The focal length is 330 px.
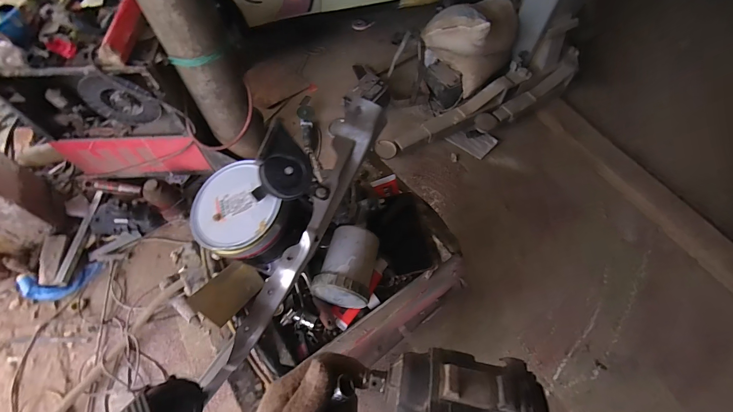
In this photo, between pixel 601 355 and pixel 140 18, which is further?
pixel 601 355

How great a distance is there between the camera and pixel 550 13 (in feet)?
5.77

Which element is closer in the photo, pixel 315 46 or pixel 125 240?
pixel 125 240

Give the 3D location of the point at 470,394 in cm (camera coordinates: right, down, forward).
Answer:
(7.9, 14.4, 24.9)

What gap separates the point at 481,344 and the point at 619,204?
1.06 meters

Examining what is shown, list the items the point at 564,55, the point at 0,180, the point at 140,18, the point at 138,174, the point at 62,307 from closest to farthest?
the point at 140,18
the point at 0,180
the point at 62,307
the point at 138,174
the point at 564,55

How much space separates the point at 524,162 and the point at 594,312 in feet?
2.74

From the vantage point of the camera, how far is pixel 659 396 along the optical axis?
1278 millimetres

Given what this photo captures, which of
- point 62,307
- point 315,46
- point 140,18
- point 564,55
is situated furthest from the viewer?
point 315,46

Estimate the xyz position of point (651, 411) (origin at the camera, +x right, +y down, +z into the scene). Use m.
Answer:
(1.092, 0.790, 1.255)

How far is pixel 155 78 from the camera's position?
1.17m

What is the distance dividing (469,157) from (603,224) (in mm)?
753

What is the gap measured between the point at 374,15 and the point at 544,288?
211.0 cm

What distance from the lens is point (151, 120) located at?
137.9cm

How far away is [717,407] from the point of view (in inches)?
49.23

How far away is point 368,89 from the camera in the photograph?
6.035ft

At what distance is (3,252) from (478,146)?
2.31 m

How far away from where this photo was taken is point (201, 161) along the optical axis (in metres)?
1.51

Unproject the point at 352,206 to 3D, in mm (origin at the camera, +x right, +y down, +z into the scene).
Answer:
(-28, 1, 643)

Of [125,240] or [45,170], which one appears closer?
[125,240]

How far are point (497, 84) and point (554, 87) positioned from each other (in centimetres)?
41.1

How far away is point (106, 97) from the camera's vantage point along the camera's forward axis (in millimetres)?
1254

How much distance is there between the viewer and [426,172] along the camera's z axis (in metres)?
1.79
